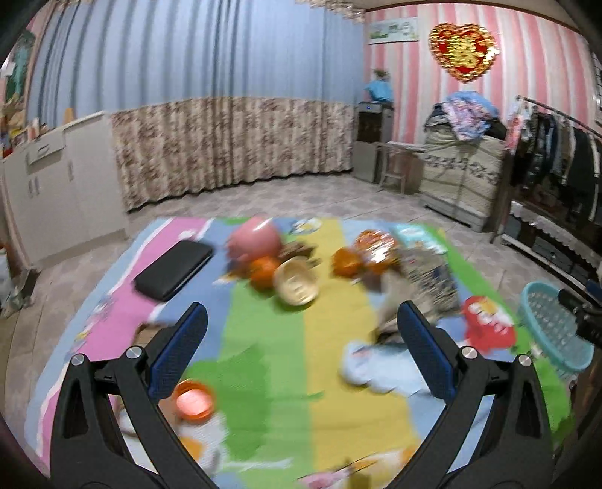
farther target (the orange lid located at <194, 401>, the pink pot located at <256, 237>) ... the pink pot
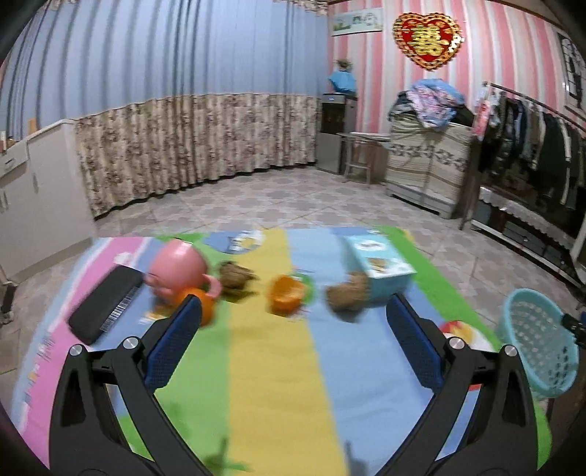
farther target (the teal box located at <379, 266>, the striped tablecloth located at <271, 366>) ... the teal box
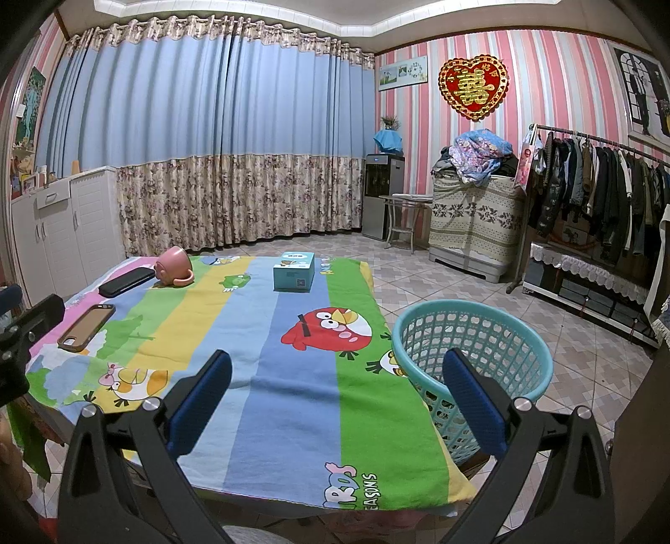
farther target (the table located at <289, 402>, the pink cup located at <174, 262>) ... the pink cup
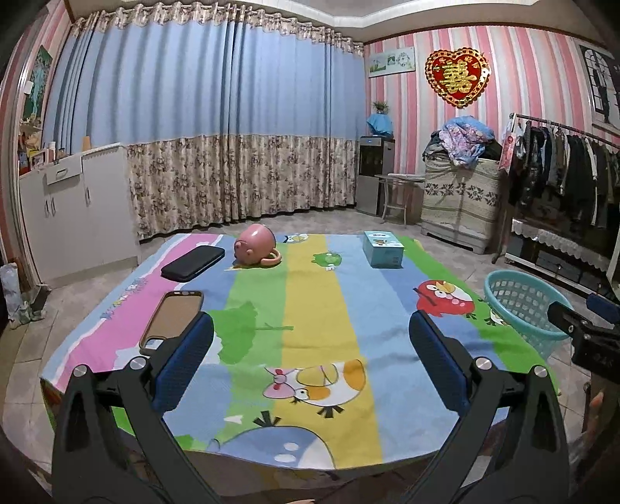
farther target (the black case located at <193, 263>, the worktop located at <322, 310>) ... the black case
